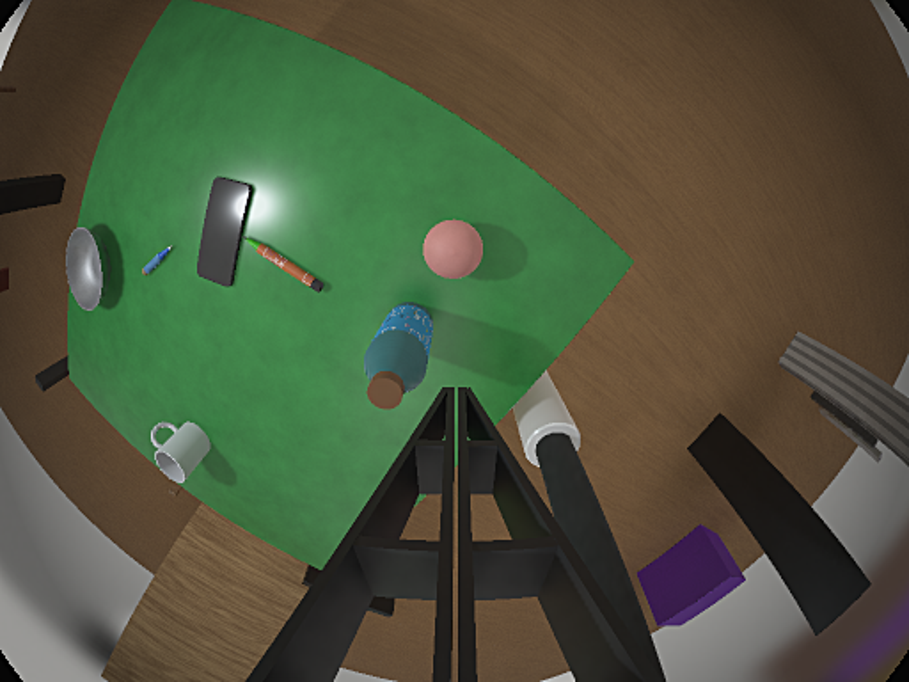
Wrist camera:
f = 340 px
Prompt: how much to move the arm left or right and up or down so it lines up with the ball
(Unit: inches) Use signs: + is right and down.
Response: (-0.1, -0.5)

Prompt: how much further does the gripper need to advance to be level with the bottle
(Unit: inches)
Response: 7.2

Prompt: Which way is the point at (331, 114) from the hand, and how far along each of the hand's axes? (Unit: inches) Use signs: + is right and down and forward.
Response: (-6.1, -7.3, 13.0)

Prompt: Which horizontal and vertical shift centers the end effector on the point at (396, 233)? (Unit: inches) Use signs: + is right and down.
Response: (-2.9, -1.0)

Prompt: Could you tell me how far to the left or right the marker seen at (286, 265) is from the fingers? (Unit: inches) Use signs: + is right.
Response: -8.6

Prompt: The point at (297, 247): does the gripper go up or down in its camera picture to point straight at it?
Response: up

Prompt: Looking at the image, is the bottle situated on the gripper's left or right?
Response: left

